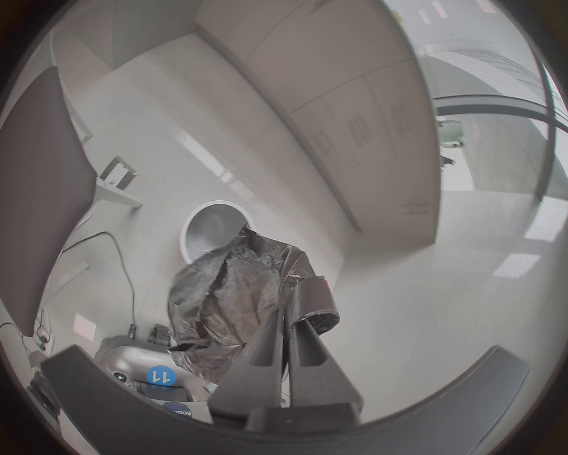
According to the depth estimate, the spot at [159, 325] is eighteen inches from the camera.
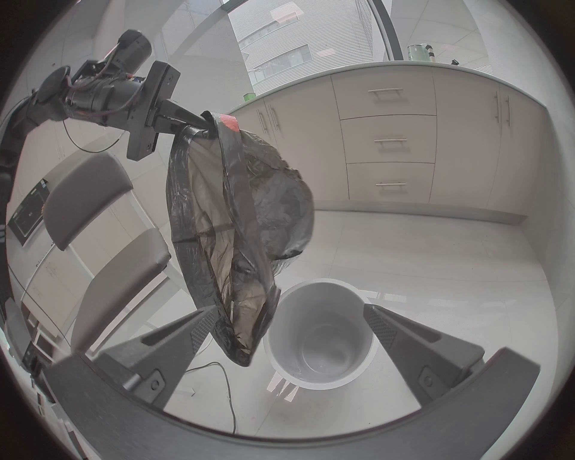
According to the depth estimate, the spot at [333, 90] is twenty-one inches from the camera.
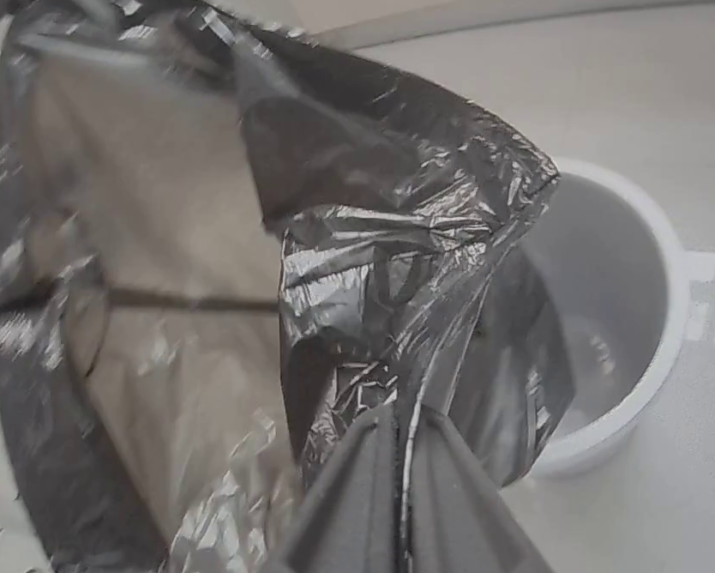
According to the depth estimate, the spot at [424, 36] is forty-one inches from the camera.
